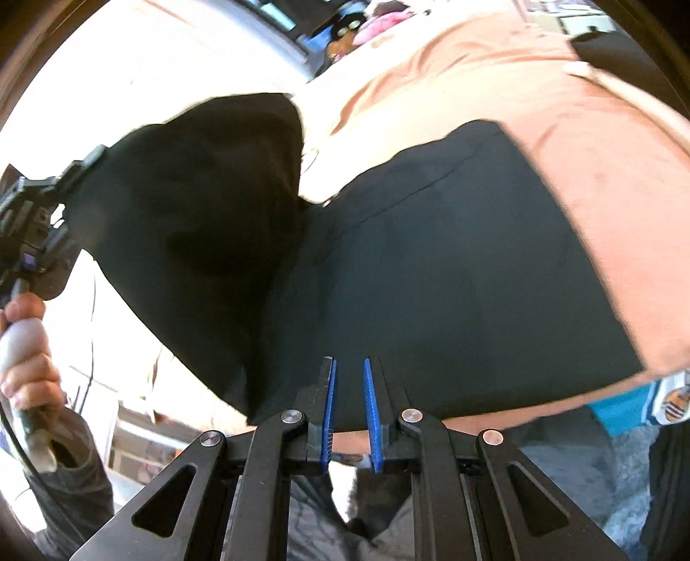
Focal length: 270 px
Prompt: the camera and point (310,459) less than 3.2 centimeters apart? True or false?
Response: false

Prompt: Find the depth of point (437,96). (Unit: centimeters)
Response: Looks like 47.7 centimeters.

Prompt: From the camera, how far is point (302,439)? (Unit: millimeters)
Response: Estimated at 71 millimeters.

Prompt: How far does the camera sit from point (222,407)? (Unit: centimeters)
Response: That's 42.9 centimeters.

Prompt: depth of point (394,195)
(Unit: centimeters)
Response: 25.5 centimeters, roughly.

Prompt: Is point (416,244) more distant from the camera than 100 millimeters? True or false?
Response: true

